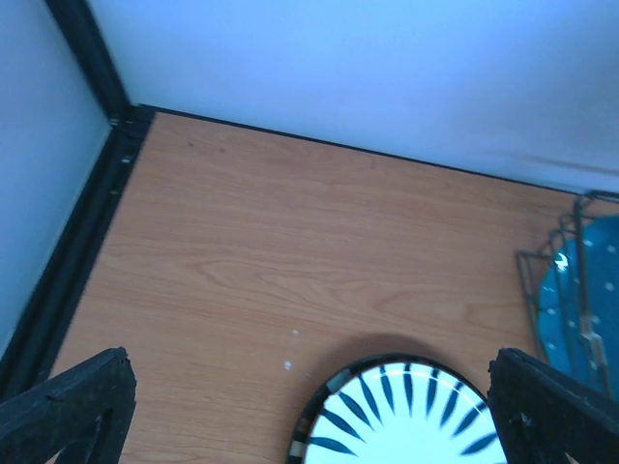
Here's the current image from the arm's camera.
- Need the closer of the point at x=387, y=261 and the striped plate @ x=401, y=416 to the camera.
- The striped plate @ x=401, y=416 is nearer.
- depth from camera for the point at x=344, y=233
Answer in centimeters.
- Depth: 45.8 centimeters.
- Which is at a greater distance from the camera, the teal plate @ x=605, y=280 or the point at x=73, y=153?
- The point at x=73, y=153 is the more distant one.
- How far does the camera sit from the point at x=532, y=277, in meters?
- It's about 0.463 meters away.
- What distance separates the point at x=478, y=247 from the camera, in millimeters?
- It's roughly 472 millimeters from the lens.
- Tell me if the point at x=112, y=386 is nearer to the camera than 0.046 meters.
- no
